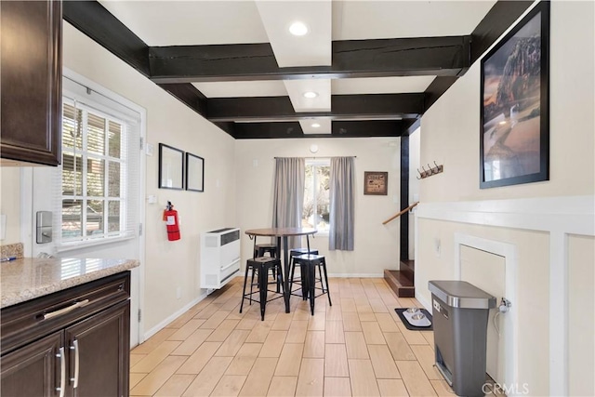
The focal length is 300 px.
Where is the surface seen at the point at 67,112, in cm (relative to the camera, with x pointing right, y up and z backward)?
(-145, 54, -190)

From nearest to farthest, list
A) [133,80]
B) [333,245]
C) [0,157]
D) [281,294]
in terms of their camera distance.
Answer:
[0,157] → [133,80] → [281,294] → [333,245]

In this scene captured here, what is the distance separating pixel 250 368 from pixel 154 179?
183cm

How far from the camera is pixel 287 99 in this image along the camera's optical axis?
12.5ft

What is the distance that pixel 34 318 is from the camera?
1053 mm

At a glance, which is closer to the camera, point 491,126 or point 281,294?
point 491,126

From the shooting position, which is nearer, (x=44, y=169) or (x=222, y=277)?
(x=44, y=169)

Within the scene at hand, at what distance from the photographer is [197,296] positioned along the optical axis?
373cm

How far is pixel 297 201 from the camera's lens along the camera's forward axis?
5.01 meters

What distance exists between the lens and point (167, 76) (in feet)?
8.66

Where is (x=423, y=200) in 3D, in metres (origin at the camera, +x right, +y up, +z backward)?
(1.52, -0.02, -3.62)

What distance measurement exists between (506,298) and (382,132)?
11.5ft

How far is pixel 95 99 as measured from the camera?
6.85ft

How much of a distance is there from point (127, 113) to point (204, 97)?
1528 millimetres

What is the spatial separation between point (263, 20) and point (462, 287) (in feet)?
7.35

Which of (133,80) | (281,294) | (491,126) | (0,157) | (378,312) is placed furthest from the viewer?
(281,294)

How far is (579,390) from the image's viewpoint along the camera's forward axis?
1.31 meters

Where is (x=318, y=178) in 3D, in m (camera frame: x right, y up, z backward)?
(0.36, 0.36, -5.21)

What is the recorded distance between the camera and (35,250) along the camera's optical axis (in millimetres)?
1656

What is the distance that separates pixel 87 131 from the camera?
82.2 inches

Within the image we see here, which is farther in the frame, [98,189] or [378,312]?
[378,312]

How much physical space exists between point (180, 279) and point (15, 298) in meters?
2.42

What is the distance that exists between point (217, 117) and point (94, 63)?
1898mm
